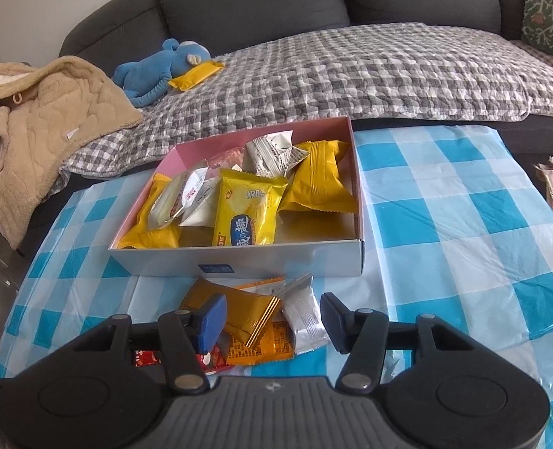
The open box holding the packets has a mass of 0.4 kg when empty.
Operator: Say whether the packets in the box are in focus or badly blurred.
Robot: Reasonably in focus.
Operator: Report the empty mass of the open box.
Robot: The open box has an empty mass of 0.4 kg.
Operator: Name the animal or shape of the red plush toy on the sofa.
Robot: The plush toy is blue, not red.
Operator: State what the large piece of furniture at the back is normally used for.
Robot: Sitting or lounging on.
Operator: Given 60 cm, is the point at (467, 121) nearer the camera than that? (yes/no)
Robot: Yes
